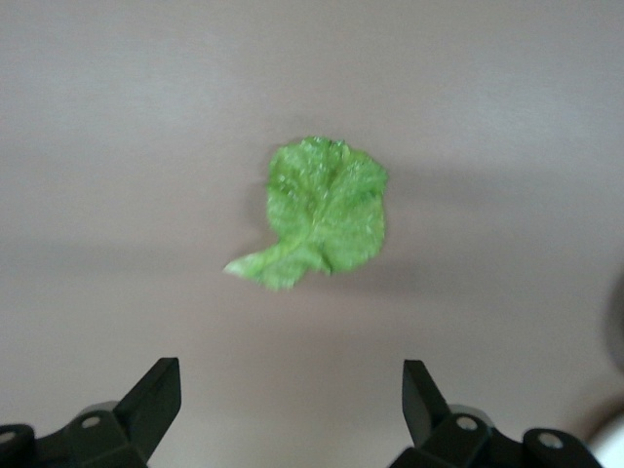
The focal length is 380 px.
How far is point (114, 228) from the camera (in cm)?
34.8
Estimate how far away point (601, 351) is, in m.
0.419
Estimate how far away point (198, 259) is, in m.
0.362
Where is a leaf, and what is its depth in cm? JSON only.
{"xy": [326, 185], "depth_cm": 33.8}
